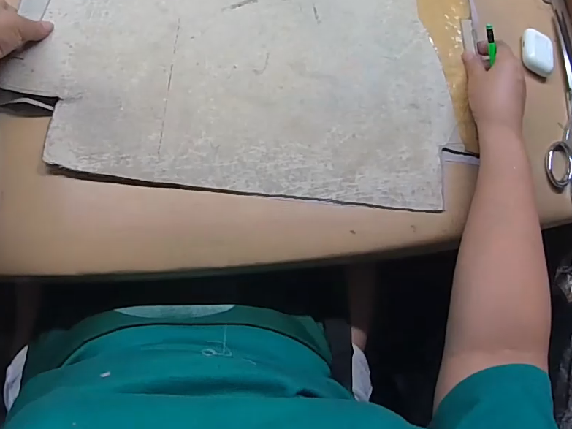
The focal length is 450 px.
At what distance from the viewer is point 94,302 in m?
0.39

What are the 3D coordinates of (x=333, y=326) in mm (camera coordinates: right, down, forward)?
(52, 115, 455)

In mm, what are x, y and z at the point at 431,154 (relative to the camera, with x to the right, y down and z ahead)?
(136, -50, 397)

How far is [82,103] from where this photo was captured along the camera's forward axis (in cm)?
33.5

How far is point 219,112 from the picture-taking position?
36.5 cm

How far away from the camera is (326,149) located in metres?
0.38

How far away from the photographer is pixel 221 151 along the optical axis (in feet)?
1.18

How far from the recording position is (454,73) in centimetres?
41.9

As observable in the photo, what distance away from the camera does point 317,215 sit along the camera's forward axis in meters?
0.37

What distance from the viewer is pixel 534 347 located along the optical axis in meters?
0.30

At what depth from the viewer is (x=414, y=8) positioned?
0.42m

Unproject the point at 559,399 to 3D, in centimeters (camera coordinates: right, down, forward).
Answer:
(41.7, 28.3, 53.5)
